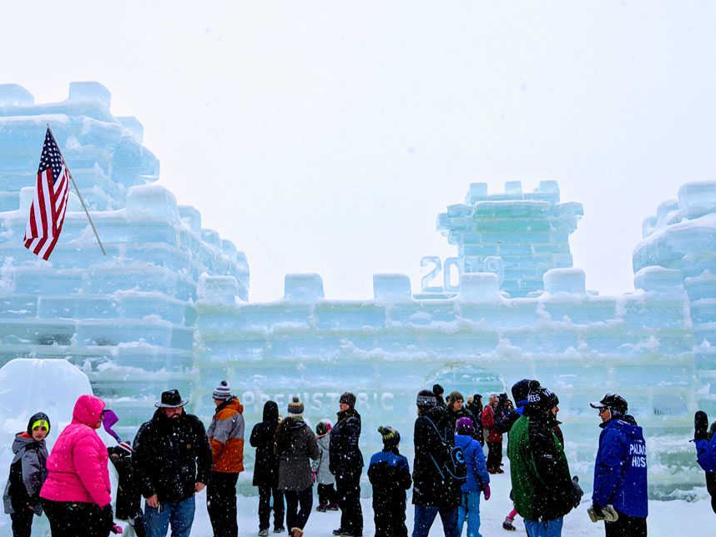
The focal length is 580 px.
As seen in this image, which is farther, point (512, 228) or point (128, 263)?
point (512, 228)

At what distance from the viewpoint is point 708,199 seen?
9480mm

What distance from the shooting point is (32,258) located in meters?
9.47

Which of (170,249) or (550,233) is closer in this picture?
(170,249)

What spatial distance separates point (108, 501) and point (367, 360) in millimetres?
5800

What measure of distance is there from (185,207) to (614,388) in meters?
8.36

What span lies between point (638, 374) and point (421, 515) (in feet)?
19.5

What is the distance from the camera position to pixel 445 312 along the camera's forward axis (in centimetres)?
989

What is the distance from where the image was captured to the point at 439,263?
2195cm

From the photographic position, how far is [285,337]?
33.0ft

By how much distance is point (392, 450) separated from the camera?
549cm

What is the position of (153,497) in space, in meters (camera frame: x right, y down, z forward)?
(-1.66, 1.86, 4.70)

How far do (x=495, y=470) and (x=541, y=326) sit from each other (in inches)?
110

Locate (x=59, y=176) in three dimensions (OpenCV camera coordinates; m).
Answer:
(-4.35, -1.34, 8.51)

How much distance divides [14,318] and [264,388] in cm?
410

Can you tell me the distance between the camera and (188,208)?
37.3 ft

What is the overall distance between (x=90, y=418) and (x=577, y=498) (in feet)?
12.5

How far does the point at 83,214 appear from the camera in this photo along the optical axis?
31.6ft

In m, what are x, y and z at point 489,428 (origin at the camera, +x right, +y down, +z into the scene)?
(2.36, 2.87, 10.40)

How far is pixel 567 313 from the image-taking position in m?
9.71

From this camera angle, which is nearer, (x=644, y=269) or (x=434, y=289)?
(x=644, y=269)
